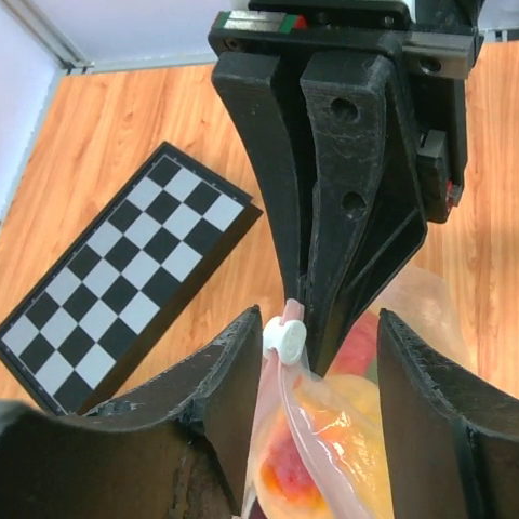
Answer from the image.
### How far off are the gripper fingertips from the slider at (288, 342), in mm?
20 millimeters

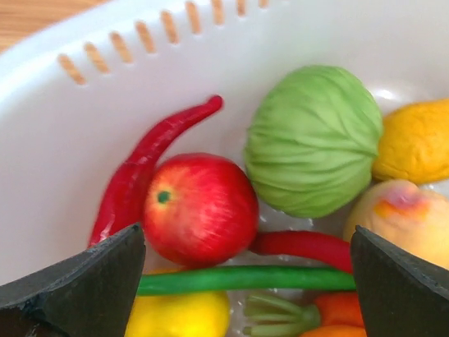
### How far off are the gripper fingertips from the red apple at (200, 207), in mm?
64 millimeters

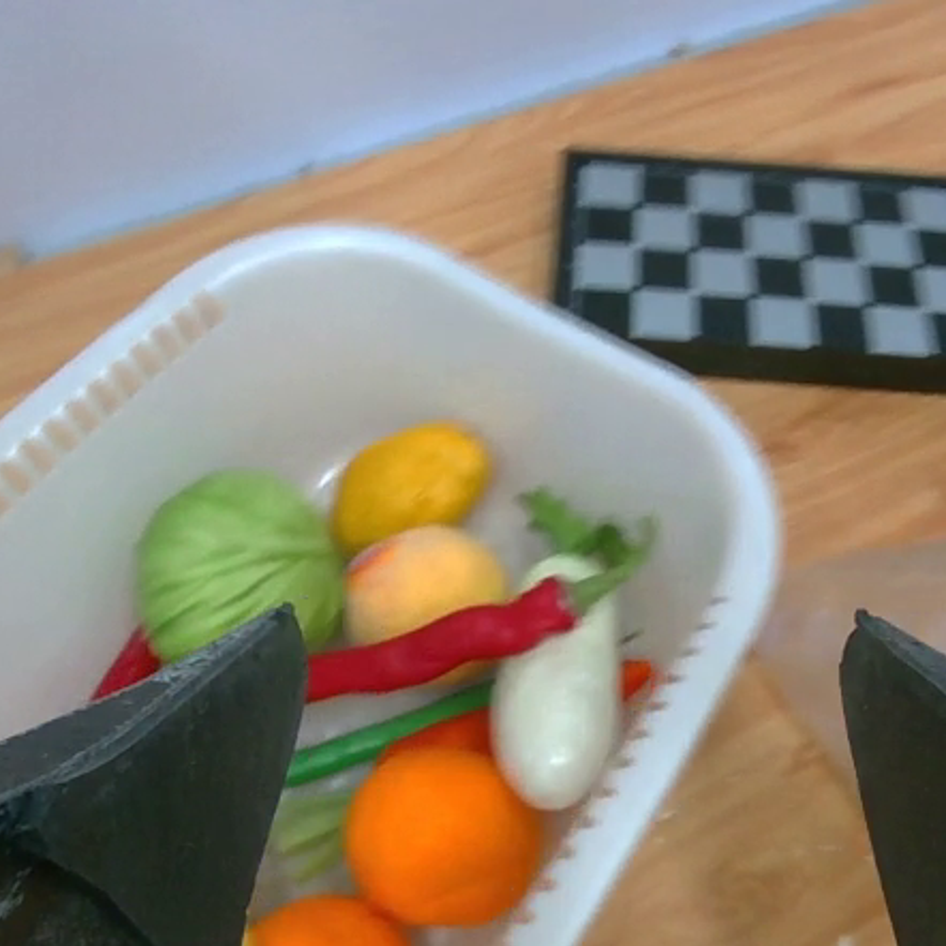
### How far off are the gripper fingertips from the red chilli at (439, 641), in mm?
255 millimeters

